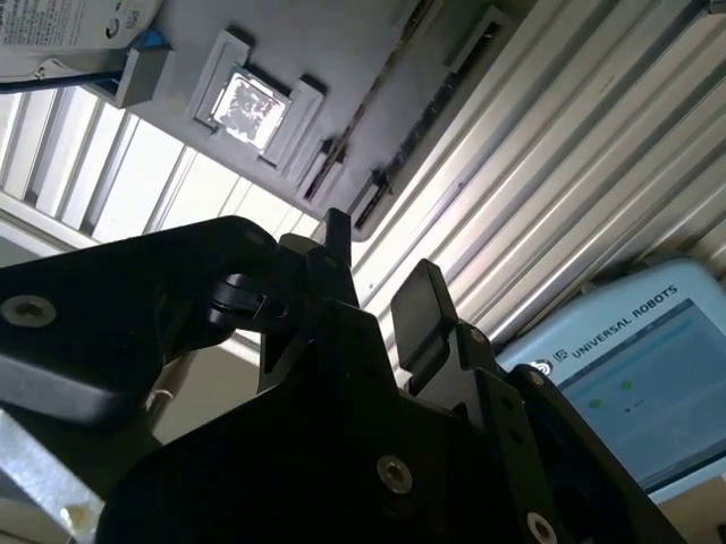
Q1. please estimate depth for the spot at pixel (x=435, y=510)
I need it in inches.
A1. About 2.5 inches.

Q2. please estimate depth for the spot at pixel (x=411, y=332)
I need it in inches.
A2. About 5.3 inches.

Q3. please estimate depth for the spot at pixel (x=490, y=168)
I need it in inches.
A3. About 11.4 inches.

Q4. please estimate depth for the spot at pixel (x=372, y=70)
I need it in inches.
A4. About 10.0 inches.

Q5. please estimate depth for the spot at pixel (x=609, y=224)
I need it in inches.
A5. About 12.0 inches.

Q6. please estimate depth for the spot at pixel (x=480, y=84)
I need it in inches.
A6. About 10.4 inches.

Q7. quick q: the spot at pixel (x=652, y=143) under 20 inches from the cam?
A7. Yes.

